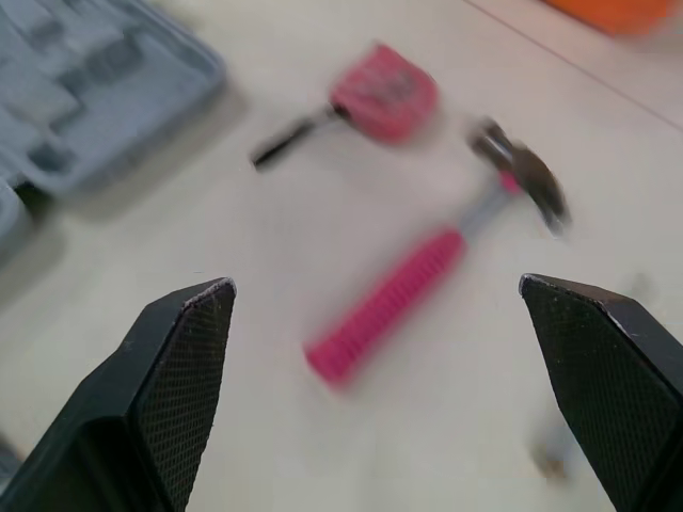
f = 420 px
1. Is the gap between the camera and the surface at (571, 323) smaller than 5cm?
No.
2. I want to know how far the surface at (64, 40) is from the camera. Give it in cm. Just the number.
25.0
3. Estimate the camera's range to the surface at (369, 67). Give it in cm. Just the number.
26.9
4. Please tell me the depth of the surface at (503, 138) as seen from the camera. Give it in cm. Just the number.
25.9
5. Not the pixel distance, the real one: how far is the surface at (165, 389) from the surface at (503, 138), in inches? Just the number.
9.9
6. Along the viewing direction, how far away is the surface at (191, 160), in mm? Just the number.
233
